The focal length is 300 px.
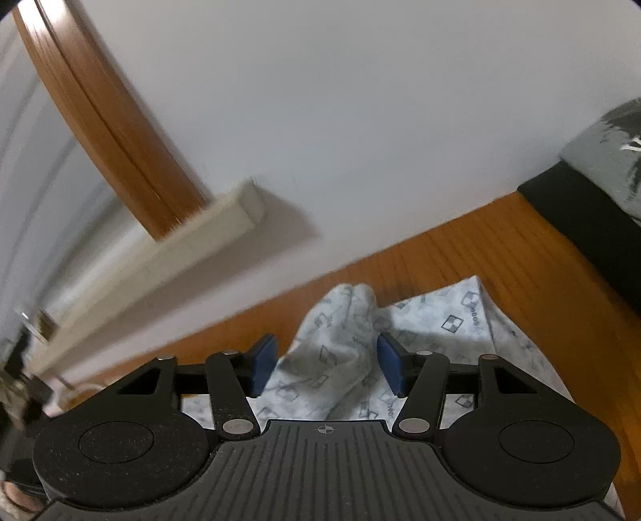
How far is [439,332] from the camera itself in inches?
5.47

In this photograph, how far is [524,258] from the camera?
0.18 meters

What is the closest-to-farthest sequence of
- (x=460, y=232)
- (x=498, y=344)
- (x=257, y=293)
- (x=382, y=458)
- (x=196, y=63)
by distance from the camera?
(x=382, y=458), (x=498, y=344), (x=196, y=63), (x=460, y=232), (x=257, y=293)

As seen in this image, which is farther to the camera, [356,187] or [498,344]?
[356,187]

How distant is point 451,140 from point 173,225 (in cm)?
23.4

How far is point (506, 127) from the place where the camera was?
19.1cm

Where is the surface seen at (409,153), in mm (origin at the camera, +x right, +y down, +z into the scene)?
(62, -89, 210)

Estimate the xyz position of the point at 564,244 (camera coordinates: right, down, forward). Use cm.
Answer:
(16.3, -1.9, 15.9)

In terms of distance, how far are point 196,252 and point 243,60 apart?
0.15m

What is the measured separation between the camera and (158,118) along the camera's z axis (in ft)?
0.59

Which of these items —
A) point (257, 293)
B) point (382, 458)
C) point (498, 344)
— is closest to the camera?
point (382, 458)

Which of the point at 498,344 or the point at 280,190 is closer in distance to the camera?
the point at 498,344

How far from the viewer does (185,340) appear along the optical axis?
0.31m

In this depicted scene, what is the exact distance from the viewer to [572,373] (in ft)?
0.36

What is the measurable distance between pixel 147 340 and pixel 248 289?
0.601ft

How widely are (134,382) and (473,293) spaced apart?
149mm

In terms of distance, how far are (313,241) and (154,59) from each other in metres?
0.20

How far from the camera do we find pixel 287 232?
0.823 ft

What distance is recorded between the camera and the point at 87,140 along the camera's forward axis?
0.17m

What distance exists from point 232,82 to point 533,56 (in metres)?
0.24

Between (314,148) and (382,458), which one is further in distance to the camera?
(314,148)

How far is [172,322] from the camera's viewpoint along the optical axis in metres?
0.32

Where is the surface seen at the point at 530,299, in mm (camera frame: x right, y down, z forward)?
(125, 17, 155)
